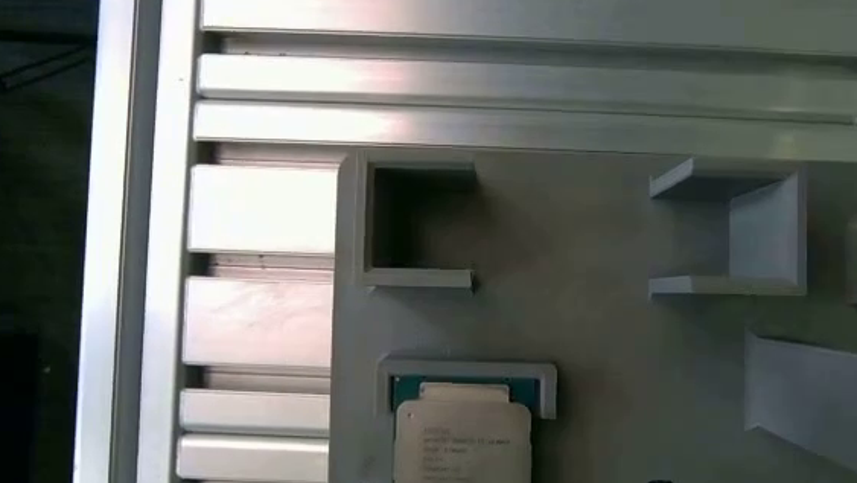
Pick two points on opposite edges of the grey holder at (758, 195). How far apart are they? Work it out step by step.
True span ≈ 3.8 cm
Edge pixels: (727, 160), (727, 293)
Apparent span = 293 - 160 = 133 px
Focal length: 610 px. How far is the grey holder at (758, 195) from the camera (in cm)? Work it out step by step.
Depth = focal length · true span / apparent span = 610 · 3.8 / 133 = 17.4 cm
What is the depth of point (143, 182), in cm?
21.7
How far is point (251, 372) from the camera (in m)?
0.216
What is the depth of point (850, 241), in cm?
20.8
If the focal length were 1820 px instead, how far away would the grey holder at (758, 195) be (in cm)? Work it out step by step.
Depth = focal length · true span / apparent span = 1820 · 3.8 / 133 = 52.0 cm
